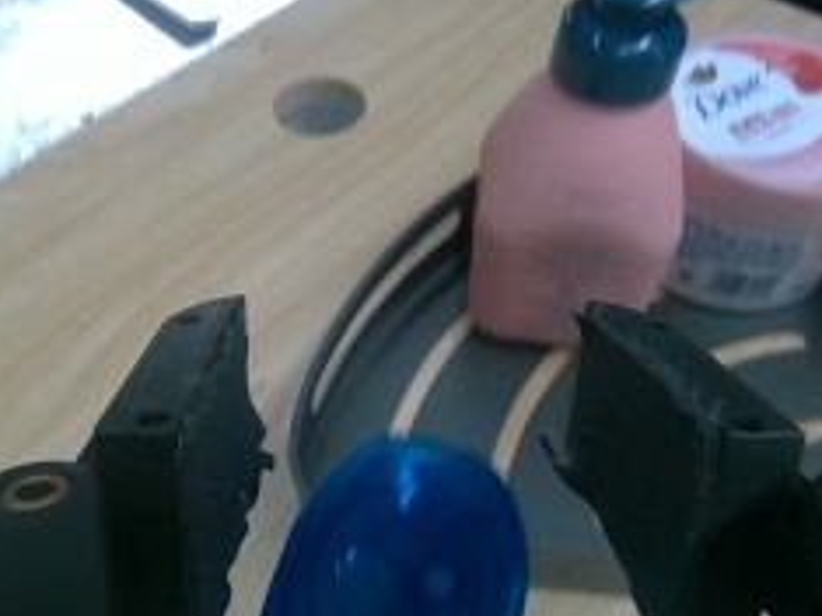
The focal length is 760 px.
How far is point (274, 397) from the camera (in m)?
0.304
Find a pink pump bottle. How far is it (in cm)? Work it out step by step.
Position in the image: (575, 222)
Opposite edges: (508, 107), (679, 158)
Span in pixels = √((679 - 508)² + (158 - 107)²) = 178 px
Real span ≈ 5.8 cm
Distance from the camera = focal length · real span / span in pixels = 760 · 5.8 / 178 = 24.8 cm
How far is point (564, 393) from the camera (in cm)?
30.1
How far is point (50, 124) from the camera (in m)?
1.333
